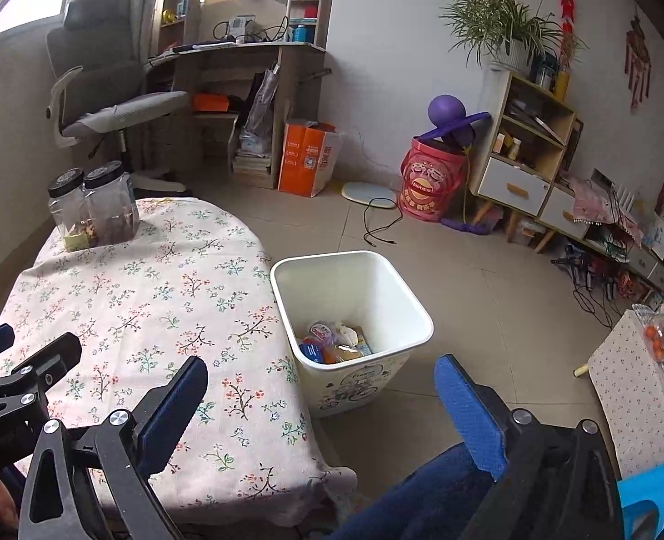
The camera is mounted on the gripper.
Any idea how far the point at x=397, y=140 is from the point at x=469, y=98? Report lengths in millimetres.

465 millimetres

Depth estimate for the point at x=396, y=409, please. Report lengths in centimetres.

57.5 centimetres

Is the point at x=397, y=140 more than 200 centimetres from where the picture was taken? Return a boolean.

false

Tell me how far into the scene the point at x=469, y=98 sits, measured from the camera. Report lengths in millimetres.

1103 millimetres

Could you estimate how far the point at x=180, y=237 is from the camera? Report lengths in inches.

20.1 inches

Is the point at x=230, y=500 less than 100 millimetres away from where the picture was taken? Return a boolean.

false

